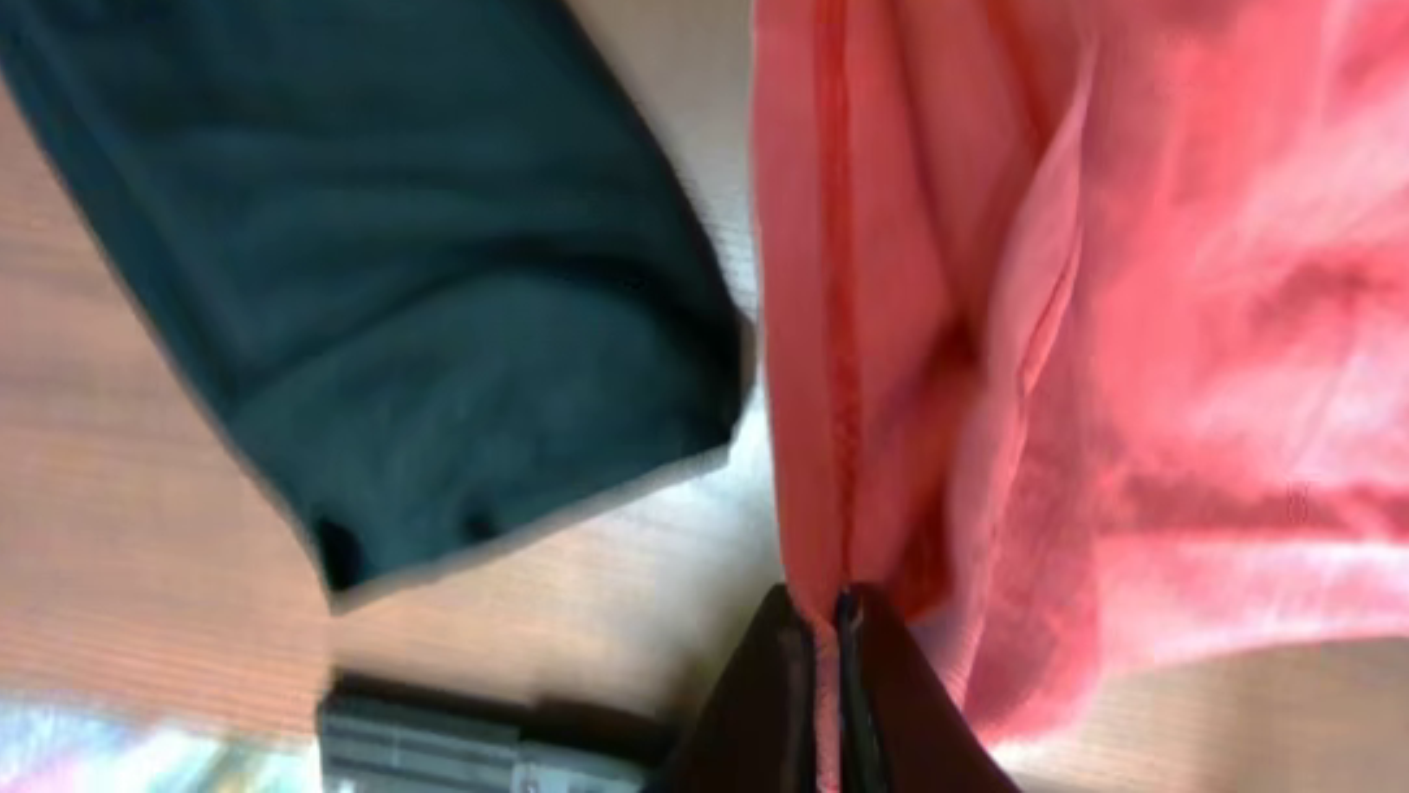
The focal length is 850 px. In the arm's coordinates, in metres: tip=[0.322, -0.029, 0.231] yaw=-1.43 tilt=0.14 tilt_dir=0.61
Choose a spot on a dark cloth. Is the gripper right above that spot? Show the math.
Dark cloth: at (357, 154)
Going straight down, the gripper lands at: (864, 212)
Offset right in the image ≈ -0.198 m
Offset up in the image ≈ 0.017 m
Image right, in the arm's axes = (cos(yaw), sin(yaw)) = (cos(-1.43), sin(-1.43)) = (0.140, -0.990)
Image up, in the arm's axes = (-sin(yaw), cos(yaw)) = (0.990, 0.140)
Move = offset right × image right + offset up × image up = -0.198 × (0.140, -0.990) + 0.017 × (0.990, 0.140) = (-0.011, 0.198) m
Goal = tip + move = (0.322, -0.029) + (-0.011, 0.198) = (0.311, 0.169) m
Length of the move = √((-0.011)² + 0.198²) = 0.198 m
Lined up (within 0.02 m)? 0.198 ≥ 0.02, so no
